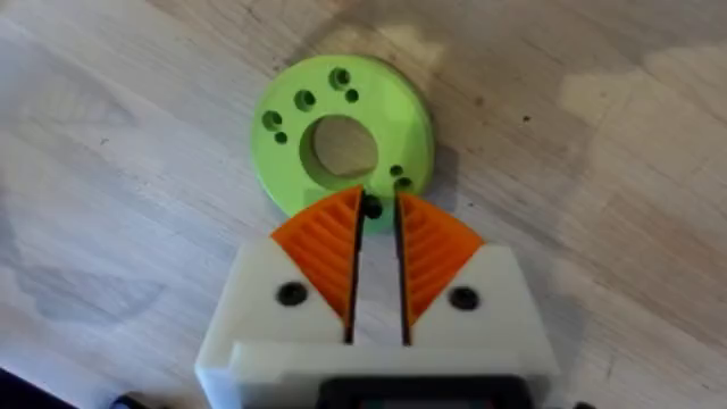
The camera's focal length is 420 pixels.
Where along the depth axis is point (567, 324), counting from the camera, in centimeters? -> The depth is 24 cm.
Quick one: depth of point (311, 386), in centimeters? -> That's 10 cm.
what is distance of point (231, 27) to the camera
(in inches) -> Depth: 8 in.
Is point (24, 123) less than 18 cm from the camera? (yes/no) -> No
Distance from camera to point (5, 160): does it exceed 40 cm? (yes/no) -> No
